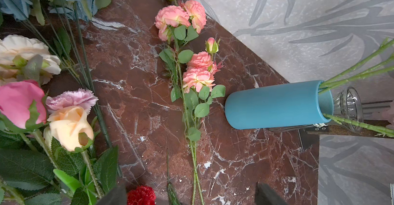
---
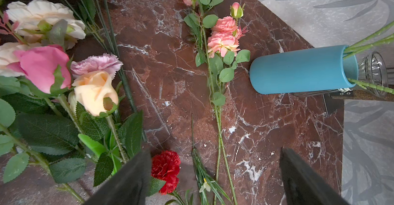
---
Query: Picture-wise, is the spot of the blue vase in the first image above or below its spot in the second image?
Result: below
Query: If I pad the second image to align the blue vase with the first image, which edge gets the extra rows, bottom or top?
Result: top
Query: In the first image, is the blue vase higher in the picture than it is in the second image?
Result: no
